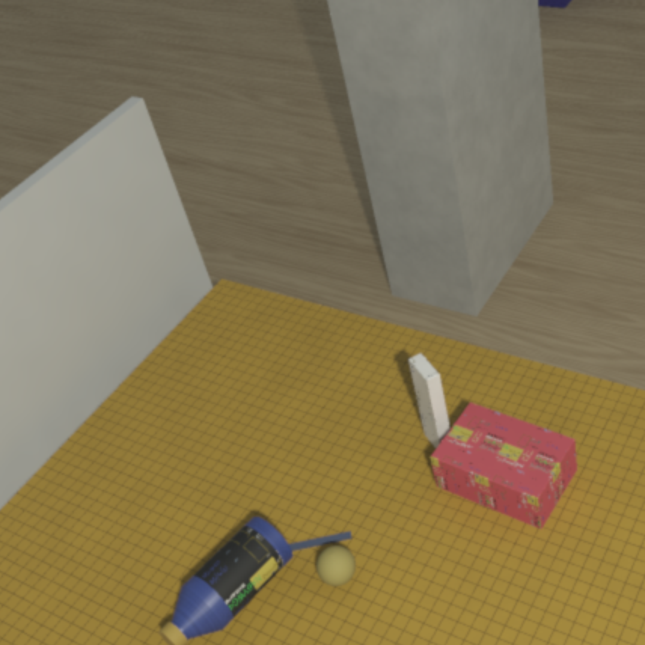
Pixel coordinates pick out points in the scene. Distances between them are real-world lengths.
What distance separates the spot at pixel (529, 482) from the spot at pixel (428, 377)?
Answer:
161 millimetres
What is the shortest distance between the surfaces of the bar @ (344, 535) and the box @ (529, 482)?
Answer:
113 millimetres
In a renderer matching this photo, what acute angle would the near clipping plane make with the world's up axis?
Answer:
41 degrees
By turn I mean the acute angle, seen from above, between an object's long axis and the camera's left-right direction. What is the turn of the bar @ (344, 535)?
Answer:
4 degrees
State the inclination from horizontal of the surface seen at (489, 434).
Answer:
0 degrees
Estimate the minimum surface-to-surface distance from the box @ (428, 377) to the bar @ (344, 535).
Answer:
146 millimetres
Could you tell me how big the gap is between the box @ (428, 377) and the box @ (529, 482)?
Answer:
10 millimetres
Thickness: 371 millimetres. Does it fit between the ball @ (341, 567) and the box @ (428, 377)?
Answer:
No
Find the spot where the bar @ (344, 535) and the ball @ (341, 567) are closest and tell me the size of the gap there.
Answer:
29 millimetres
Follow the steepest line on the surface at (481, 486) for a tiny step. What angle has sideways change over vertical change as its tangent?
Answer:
1 degree
